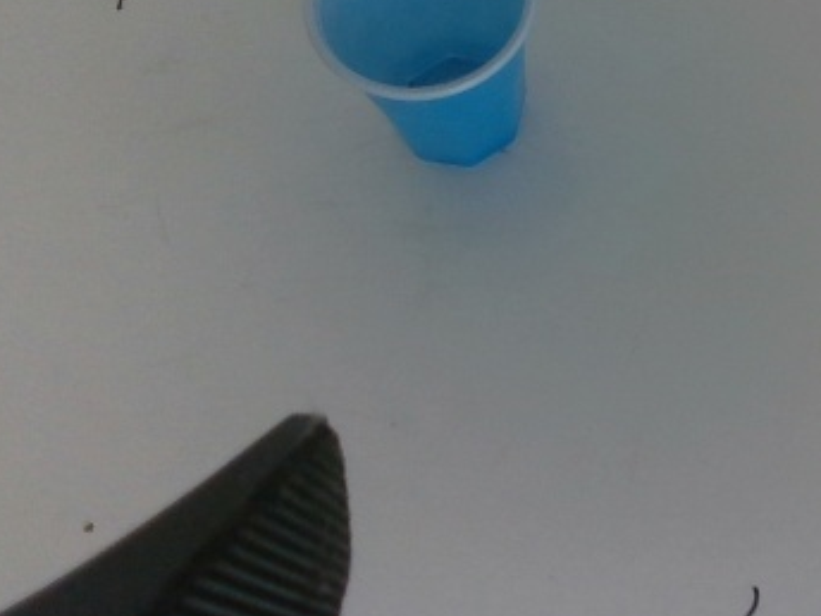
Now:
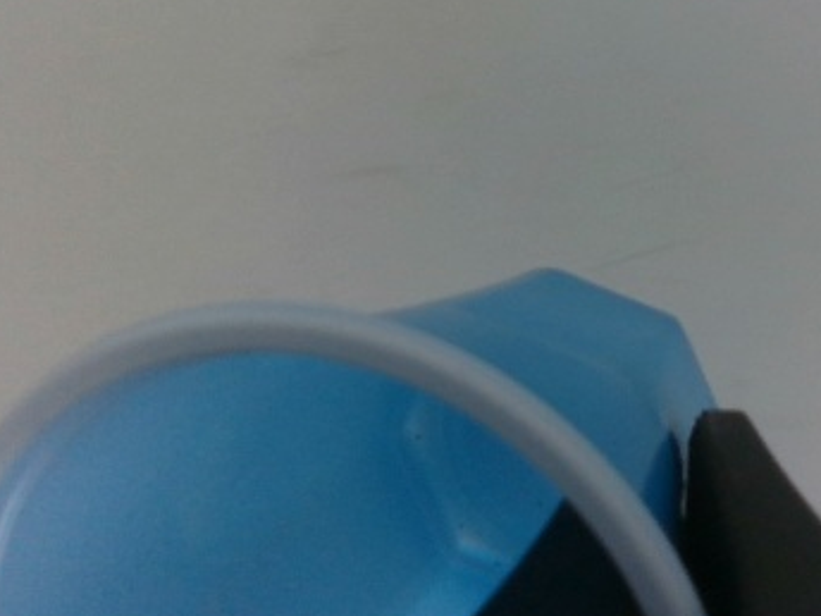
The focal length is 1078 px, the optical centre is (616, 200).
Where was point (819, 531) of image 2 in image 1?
on the gripper
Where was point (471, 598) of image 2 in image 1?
on the gripper
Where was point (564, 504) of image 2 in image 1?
on the gripper
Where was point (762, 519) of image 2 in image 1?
on the gripper
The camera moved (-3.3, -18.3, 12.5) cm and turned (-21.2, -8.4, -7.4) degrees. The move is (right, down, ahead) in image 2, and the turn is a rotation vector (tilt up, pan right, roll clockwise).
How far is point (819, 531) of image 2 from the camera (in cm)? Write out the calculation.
Match in image 1: it moves with the camera, so can't triangulate
Estimated depth ≈ 9.0 cm
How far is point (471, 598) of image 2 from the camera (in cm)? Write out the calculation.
Match in image 1: it moves with the camera, so can't triangulate
Estimated depth ≈ 7.9 cm
